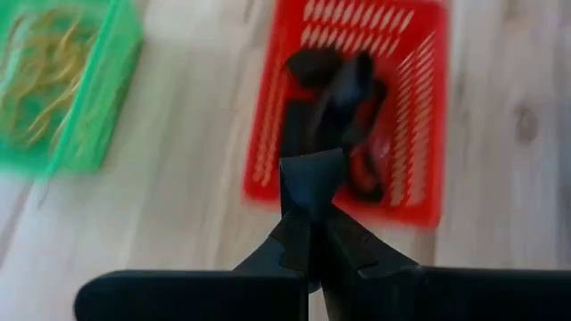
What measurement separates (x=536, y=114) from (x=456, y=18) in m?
0.105

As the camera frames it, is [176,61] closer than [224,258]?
No

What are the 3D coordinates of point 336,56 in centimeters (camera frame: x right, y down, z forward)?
(3.6, -7.8, 21.0)

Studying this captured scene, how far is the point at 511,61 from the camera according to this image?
242 mm

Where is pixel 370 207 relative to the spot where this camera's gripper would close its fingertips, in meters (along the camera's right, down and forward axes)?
(0.048, 0.012, 0.092)

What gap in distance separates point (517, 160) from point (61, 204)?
0.355 meters

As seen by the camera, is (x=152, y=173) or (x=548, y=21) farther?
(x=548, y=21)

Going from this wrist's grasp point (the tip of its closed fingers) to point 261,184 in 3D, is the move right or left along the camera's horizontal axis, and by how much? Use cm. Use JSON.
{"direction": "left", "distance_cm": 2.5}

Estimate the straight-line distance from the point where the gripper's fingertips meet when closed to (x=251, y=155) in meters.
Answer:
0.069

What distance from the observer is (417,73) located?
21.0 centimetres

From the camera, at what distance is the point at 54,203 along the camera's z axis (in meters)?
0.217

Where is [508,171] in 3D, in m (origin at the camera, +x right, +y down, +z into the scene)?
(0.173, 0.007, 0.224)

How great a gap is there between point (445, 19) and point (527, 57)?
0.378 feet

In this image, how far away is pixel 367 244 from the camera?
6.9cm

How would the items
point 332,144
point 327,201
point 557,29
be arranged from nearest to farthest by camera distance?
point 327,201, point 332,144, point 557,29

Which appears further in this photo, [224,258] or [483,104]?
[483,104]

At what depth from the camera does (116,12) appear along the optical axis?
19.1cm

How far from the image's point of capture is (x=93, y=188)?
0.721ft

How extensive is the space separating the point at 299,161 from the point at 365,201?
0.120m

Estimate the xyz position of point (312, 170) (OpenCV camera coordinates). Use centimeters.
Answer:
(0.8, 0.3, 9.6)

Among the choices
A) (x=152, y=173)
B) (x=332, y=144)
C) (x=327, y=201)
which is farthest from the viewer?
(x=152, y=173)

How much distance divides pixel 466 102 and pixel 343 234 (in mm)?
218

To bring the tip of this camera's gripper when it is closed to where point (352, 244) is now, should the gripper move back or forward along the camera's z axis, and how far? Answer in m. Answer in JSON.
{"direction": "back", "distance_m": 0.040}

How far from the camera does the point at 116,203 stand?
0.714 feet

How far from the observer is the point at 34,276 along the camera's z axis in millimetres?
207

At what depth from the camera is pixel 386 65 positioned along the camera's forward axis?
23.8 centimetres

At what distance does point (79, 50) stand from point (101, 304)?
26.1cm
